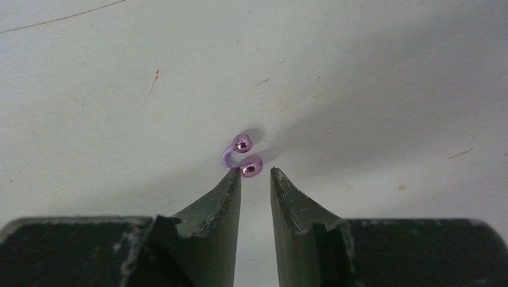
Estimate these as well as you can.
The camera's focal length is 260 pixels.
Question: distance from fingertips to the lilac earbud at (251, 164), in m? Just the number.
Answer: 0.034

